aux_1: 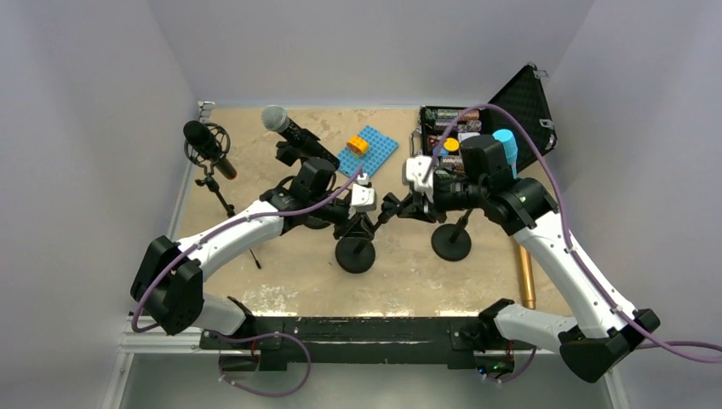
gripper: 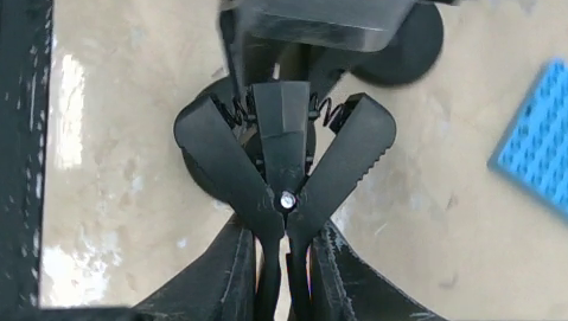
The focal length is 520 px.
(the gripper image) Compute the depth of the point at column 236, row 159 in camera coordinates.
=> 12.0 centimeters
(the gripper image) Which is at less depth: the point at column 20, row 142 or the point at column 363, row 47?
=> The point at column 363, row 47
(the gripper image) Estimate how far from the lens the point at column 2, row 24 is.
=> 43.2 centimeters
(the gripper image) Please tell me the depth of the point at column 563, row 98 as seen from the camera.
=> 47.9 centimeters
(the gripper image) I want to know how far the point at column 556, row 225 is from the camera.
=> 47.1 centimeters
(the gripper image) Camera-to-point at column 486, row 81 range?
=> 49.3 centimeters
